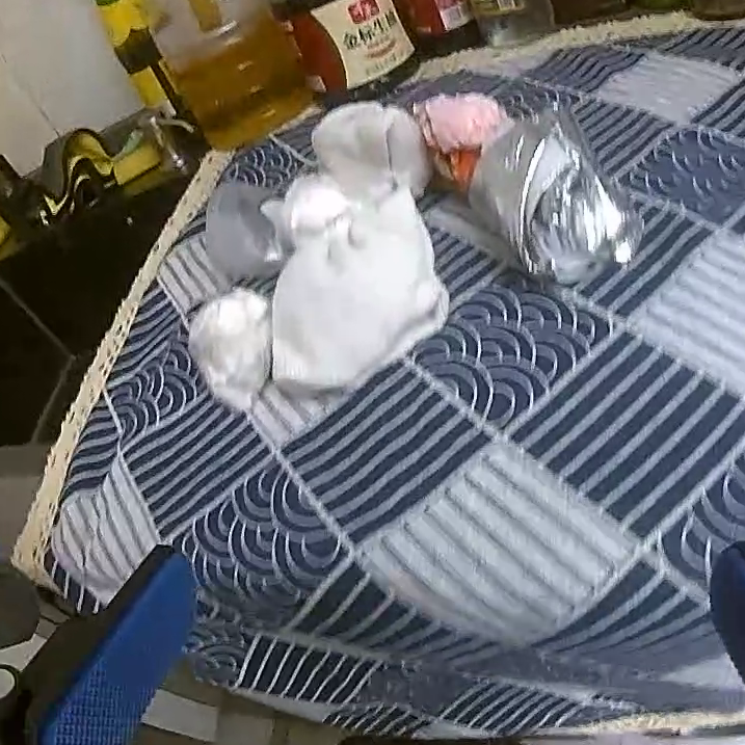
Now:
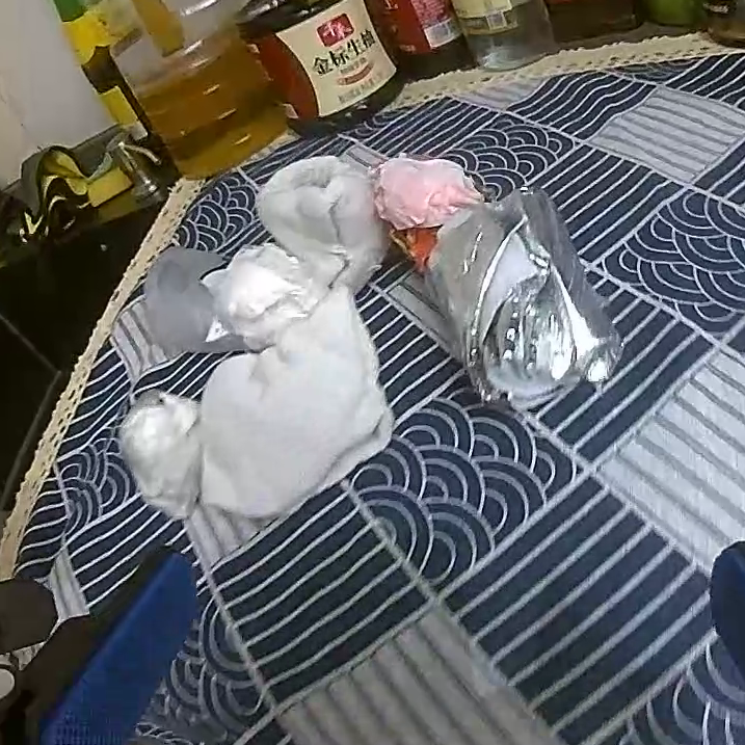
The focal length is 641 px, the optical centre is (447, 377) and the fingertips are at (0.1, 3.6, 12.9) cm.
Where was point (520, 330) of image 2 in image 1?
[561, 208]
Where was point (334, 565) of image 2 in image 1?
[402, 424]
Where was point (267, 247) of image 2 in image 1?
[323, 175]
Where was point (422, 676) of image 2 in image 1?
[495, 502]
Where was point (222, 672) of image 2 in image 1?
[297, 530]
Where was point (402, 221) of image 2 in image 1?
[448, 143]
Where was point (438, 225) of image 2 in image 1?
[480, 144]
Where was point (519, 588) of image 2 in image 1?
[575, 417]
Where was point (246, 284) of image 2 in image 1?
[309, 200]
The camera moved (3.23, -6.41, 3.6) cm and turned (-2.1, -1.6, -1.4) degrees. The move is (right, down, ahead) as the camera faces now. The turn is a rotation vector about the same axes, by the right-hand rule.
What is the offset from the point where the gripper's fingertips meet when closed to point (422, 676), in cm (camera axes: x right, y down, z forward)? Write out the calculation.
Match in image 1: (495, 502)
Lens distortion: too large to triangulate
Depth by eye ~ 20.2 cm
Right of the camera ~ -0.9 cm
Down from the camera ~ 10.2 cm
From the fingertips = (right, down, depth) - fingertips = (-0.9, 10.2, 20.2) - (0.1, 3.6, 12.9) = (-1.0, 6.6, 7.3) cm
Would closing now pinch that exact spot? no
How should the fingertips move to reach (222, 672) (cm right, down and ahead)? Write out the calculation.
Match in image 1: (297, 530)
Lens distortion: too large to triangulate
Depth by eye ~ 22.3 cm
Right of the camera ~ -8.9 cm
Down from the camera ~ 11.7 cm
From the fingertips = (right, down, depth) - fingertips = (-8.9, 11.7, 22.3) - (0.1, 3.6, 12.9) = (-9.0, 8.1, 9.4) cm
Would closing now pinch that exact spot? no
